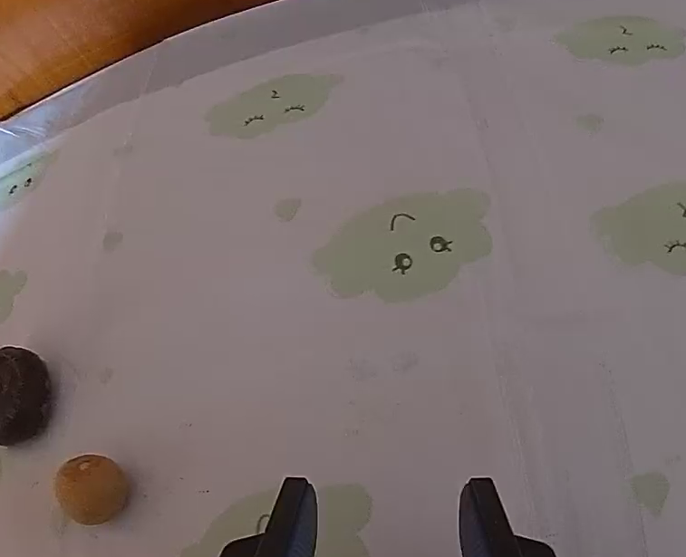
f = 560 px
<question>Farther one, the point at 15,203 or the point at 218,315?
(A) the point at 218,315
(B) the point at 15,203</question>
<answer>(B) the point at 15,203</answer>
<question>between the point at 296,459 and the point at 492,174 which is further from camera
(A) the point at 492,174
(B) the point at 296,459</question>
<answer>(A) the point at 492,174</answer>
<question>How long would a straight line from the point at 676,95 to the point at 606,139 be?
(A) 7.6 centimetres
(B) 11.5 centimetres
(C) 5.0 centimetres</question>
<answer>(C) 5.0 centimetres</answer>
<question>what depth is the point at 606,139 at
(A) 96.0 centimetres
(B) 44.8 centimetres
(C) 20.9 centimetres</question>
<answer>(C) 20.9 centimetres</answer>
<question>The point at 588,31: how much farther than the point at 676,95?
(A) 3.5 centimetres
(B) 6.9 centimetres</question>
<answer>(A) 3.5 centimetres</answer>
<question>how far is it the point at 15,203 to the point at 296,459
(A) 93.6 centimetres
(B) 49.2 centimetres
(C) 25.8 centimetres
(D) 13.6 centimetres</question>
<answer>(C) 25.8 centimetres</answer>
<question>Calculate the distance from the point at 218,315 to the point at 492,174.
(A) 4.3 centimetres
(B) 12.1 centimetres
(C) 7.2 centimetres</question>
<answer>(B) 12.1 centimetres</answer>
